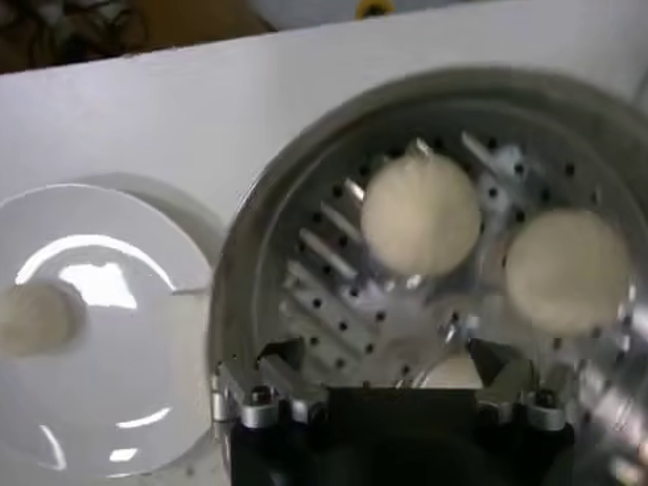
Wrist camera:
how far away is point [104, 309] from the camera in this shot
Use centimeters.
I'd say 49.4 centimeters.
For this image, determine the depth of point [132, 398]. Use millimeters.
Estimated at 505 millimeters.
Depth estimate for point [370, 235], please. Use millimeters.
Maybe 259 millimeters.
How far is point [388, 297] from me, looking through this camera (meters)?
Depth: 0.300 meters.
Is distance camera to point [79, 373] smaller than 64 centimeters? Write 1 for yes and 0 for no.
1
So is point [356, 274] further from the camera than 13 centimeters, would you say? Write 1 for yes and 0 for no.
1
